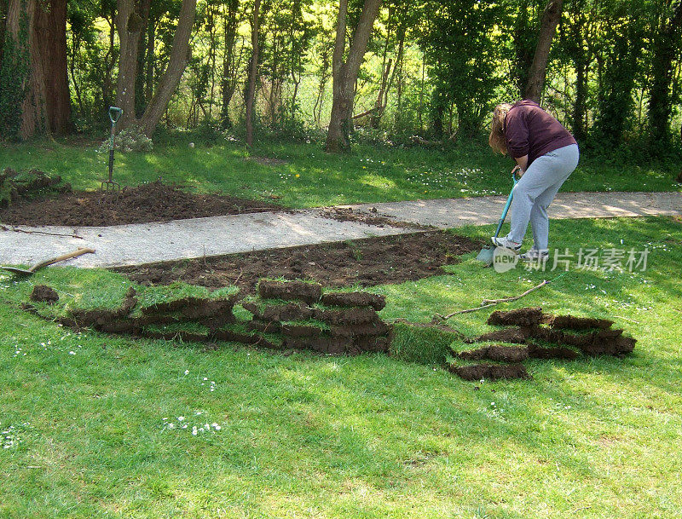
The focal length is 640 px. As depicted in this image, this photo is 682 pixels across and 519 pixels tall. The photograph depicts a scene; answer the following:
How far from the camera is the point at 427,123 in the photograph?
54.2ft

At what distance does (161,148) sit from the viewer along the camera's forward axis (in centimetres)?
1356

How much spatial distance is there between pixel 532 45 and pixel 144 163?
9742 millimetres

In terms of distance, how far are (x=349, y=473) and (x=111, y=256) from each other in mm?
4204

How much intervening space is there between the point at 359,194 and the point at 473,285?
4.76 meters

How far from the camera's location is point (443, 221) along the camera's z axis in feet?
30.8

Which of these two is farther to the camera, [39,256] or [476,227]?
[476,227]

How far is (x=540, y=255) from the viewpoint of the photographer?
24.0 feet

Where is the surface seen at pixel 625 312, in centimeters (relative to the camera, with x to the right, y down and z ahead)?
(267, 50, 606)

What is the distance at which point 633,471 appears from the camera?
3.46 metres

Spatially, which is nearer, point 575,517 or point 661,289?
point 575,517

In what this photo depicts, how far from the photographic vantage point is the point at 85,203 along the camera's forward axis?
8.70 m

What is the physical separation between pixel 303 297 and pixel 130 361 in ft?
4.32

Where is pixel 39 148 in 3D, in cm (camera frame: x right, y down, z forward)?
(-602, -221, 1289)

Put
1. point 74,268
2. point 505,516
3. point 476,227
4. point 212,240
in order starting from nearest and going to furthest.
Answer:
point 505,516, point 74,268, point 212,240, point 476,227

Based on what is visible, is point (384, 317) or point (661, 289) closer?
point (384, 317)

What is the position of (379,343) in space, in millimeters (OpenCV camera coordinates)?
(293, 637, 4871)

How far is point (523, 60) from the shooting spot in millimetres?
16109

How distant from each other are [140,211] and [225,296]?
4.26 meters

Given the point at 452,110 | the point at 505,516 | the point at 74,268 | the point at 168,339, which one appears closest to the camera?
the point at 505,516

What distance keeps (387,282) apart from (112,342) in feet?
9.14

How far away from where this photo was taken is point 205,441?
11.5 ft

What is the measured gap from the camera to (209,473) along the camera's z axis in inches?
127
